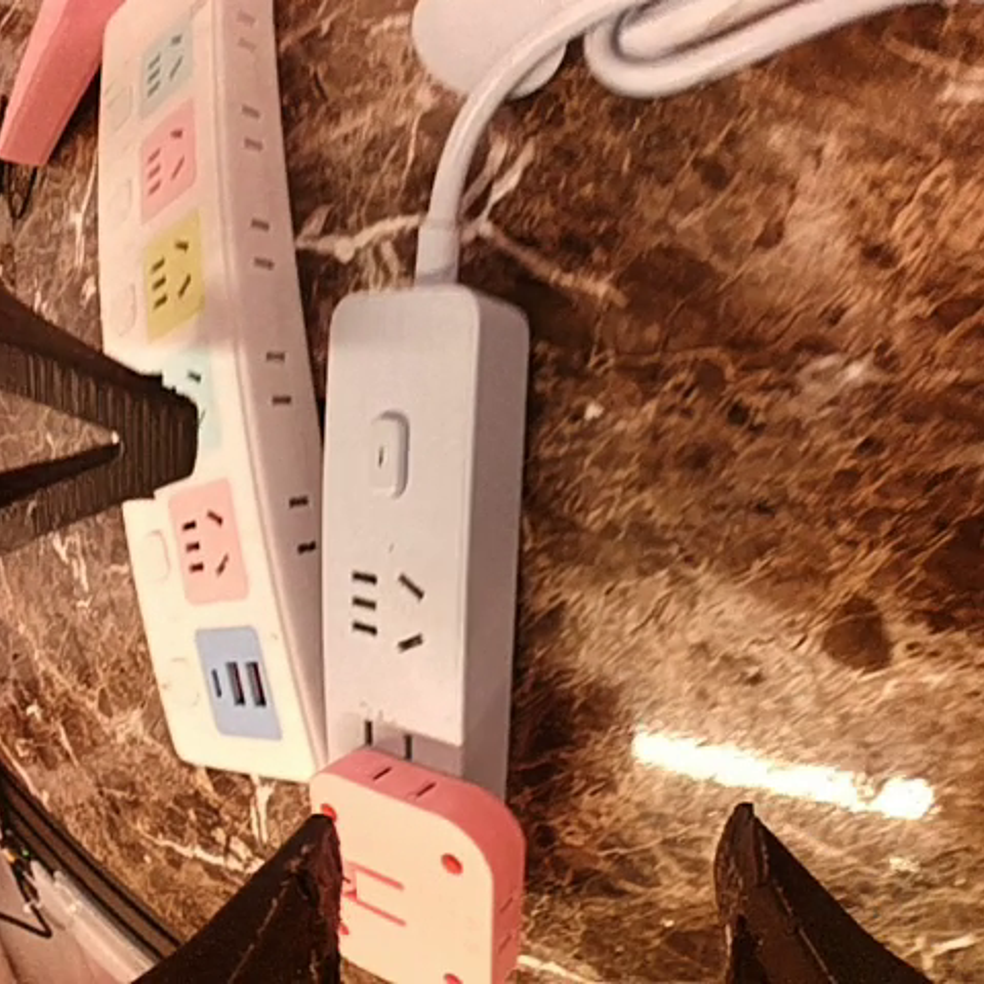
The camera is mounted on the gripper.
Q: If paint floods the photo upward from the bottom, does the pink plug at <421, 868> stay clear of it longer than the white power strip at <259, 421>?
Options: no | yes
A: no
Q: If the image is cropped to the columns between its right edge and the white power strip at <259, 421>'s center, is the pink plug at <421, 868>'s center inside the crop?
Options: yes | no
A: yes
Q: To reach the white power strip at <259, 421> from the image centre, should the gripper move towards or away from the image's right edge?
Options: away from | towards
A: away from
